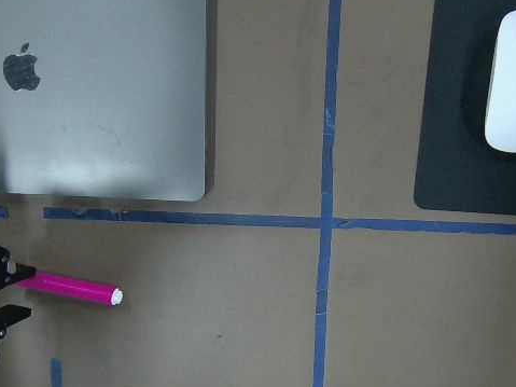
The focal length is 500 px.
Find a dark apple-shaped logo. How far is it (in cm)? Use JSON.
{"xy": [23, 70], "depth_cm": 41.3}
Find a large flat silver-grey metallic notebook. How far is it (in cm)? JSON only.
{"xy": [99, 107], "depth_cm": 42.0}
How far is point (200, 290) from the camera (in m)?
0.455
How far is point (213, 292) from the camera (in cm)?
45.6
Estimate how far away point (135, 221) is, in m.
0.443
